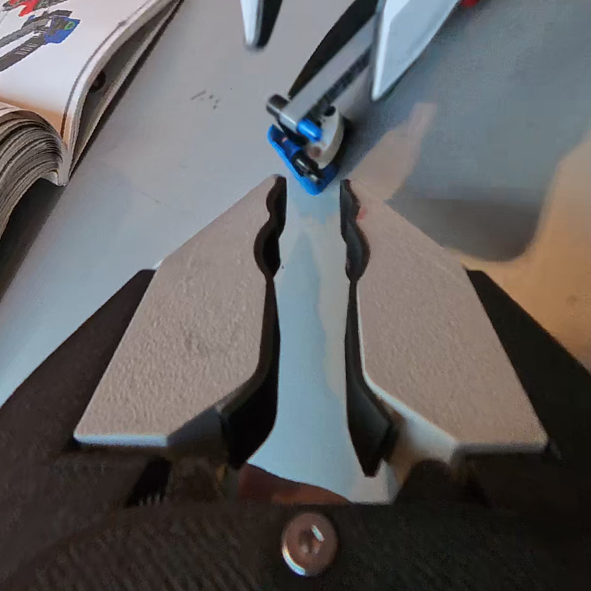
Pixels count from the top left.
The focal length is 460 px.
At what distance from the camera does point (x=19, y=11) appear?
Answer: 25.4 cm.
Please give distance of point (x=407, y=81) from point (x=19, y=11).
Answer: 23.8 cm.
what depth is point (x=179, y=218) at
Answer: 20.1 cm.
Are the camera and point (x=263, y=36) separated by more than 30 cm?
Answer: Nope.
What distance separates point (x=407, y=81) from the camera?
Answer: 17.7 cm.
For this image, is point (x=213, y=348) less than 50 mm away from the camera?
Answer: Nope.
